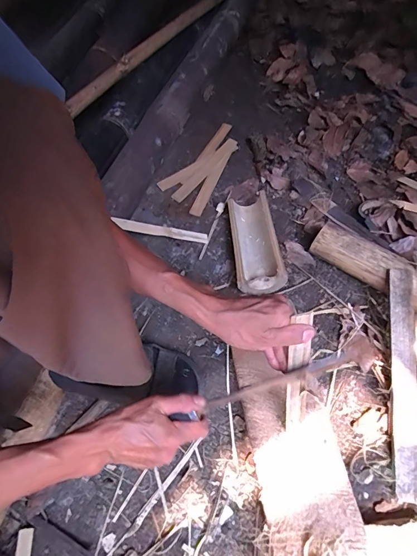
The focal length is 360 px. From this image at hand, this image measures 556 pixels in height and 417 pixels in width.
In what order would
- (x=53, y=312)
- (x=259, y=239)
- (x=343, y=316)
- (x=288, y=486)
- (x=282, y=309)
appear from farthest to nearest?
(x=259, y=239), (x=343, y=316), (x=288, y=486), (x=282, y=309), (x=53, y=312)

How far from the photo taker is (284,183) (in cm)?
84.5

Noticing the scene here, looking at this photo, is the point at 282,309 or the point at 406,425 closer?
the point at 282,309

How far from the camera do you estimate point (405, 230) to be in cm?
73.5

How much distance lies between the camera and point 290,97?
1.045m

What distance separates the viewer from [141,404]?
426mm

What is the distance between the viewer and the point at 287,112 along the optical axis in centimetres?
102.2

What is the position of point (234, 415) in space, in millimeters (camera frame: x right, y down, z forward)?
(42, 219, 571)

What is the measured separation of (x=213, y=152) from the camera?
35.13 inches

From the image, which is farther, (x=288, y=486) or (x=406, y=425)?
(x=406, y=425)

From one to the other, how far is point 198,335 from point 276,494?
27.8 cm

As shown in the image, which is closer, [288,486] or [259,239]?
[288,486]

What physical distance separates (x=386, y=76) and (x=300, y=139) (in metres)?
0.420

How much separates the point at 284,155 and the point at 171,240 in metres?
0.369

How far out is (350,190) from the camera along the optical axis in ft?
2.749

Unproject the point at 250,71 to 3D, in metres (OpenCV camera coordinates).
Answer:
(0.131, -0.649, 1.124)

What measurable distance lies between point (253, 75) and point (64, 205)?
1.122m

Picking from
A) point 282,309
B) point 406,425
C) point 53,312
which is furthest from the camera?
point 406,425

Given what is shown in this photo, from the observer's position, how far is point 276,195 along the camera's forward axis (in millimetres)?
836

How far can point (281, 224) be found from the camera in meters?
0.783

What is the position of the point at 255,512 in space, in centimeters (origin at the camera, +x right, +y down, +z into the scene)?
(6.6, 33.1, 50.5)

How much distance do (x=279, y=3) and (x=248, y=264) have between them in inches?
47.54

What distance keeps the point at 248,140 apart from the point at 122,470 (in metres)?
0.786
